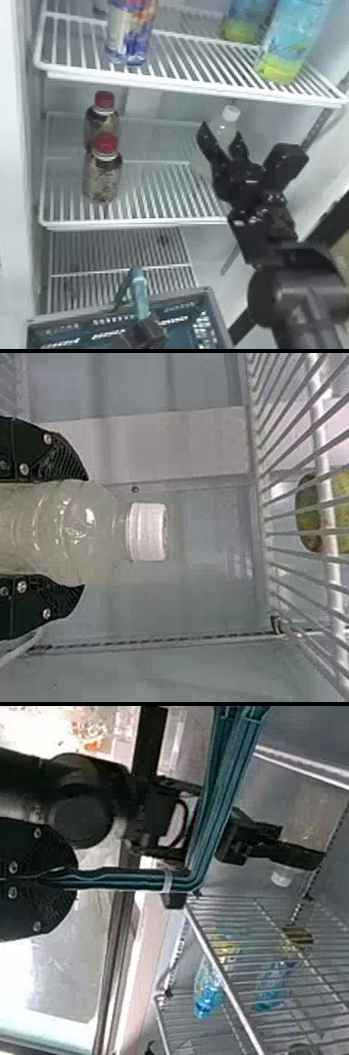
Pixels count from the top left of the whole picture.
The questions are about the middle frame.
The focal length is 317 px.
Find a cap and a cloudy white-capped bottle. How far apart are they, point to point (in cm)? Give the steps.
Cap: at (147, 532), depth ≈ 15.2 cm
Cloudy white-capped bottle: at (41, 528), depth ≈ 13.9 cm
Gap across the image ≈ 4.5 cm
Depth gap = 15.2 − 13.9 = 1.3 cm
Straight-line distance = √(gap across the image² + depth gap²) = √(4.5² + 1.3²) = 4.7 cm
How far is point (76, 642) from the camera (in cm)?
37.0
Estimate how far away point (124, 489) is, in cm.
39.6
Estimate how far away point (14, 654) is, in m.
0.32
